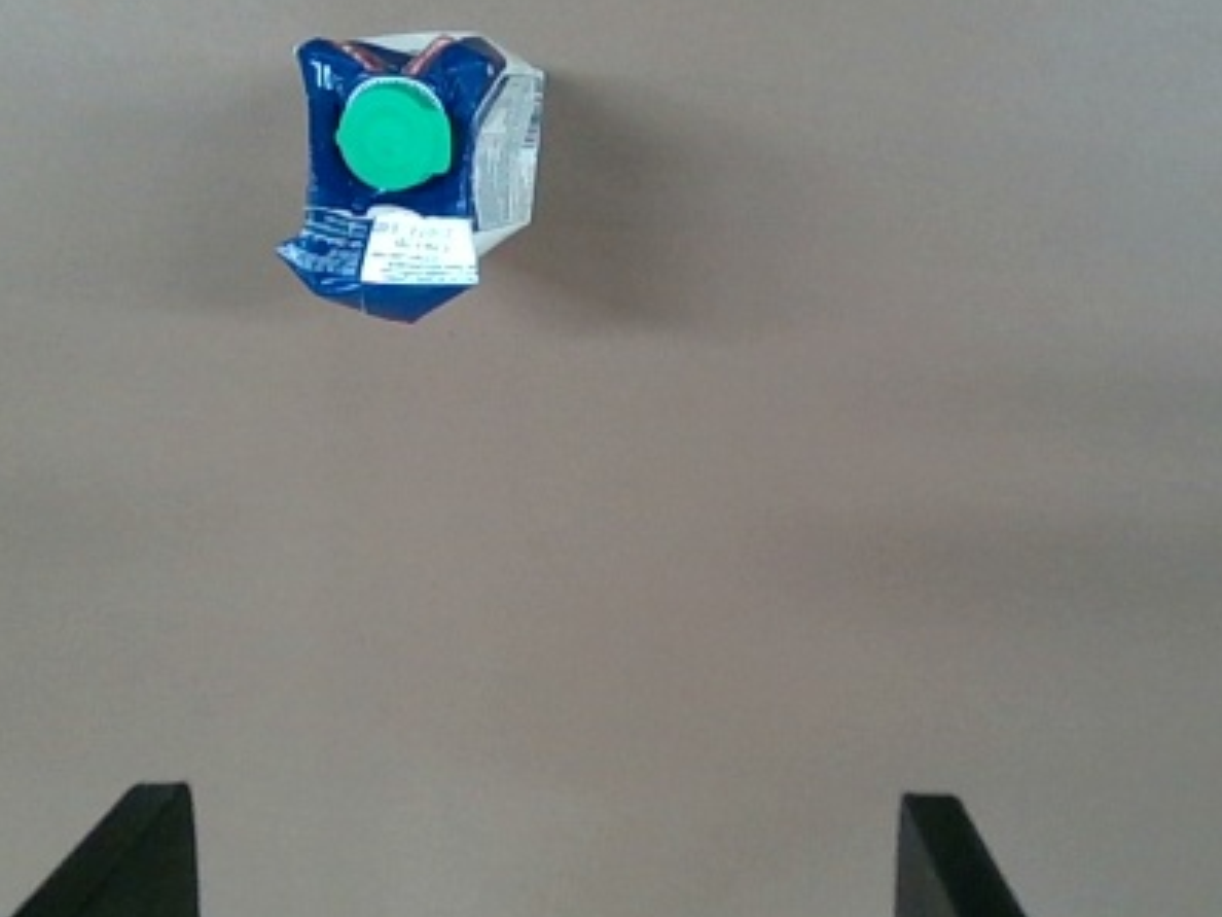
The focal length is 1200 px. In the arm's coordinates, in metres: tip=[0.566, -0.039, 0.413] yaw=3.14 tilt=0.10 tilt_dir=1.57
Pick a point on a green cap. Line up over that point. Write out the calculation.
Green cap: at (393, 134)
Where the gripper would land: (605, 326)
Offset right in the picture: about -0.058 m
Offset up in the picture: about 0.092 m
Picture right, in the arm's axes = (cos(yaw), sin(yaw)) = (cos(3.14), sin(3.14)) = (-1.000, 0.002)
Picture up, in the arm's axes = (-sin(yaw), cos(yaw)) = (-0.002, -1.000)
Move = offset right * picture right + offset up * picture up = -0.058 * (-1.000, 0.002) + 0.092 * (-0.002, -1.000) = (0.058, -0.092) m
Goal = tip + move = (0.566, -0.039) + (0.058, -0.092) = (0.624, -0.131) m
Distance to move = sqrt(0.058^2 + (-0.092)^2) = 0.109 m
Lined up before moving (within 0.02 m)? 0.109 >= 0.02, so no
